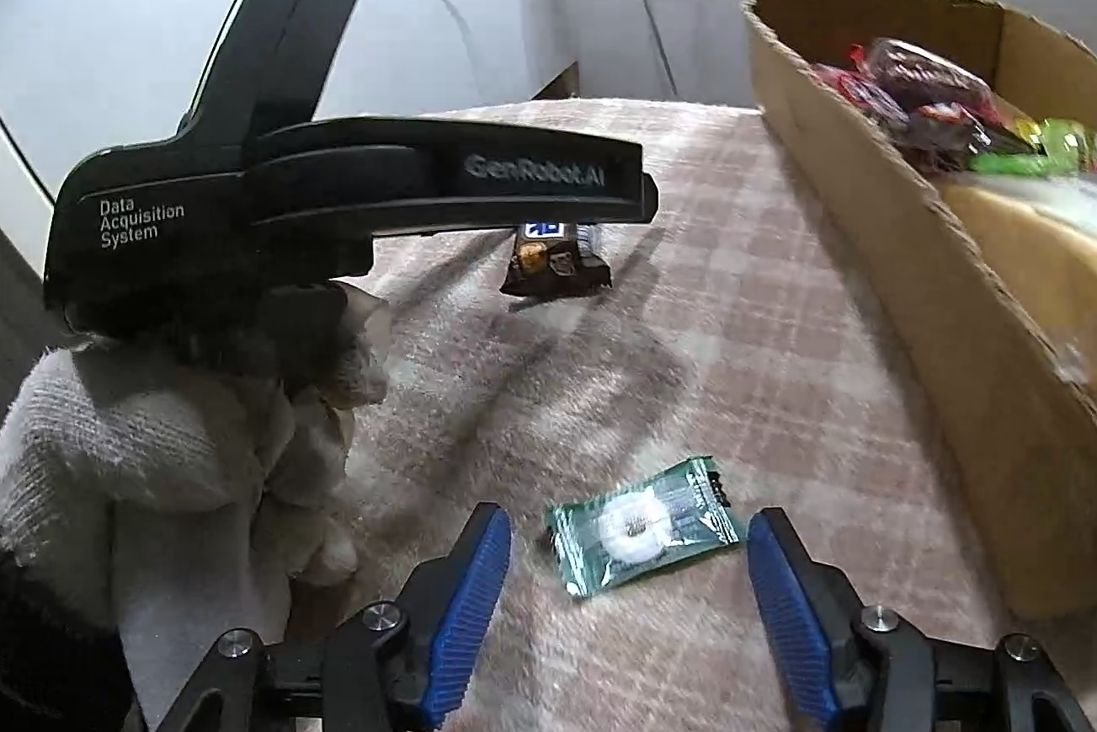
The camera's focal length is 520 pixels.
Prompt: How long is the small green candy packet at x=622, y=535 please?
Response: around 4.5 cm

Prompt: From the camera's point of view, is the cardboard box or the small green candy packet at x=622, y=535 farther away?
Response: the small green candy packet

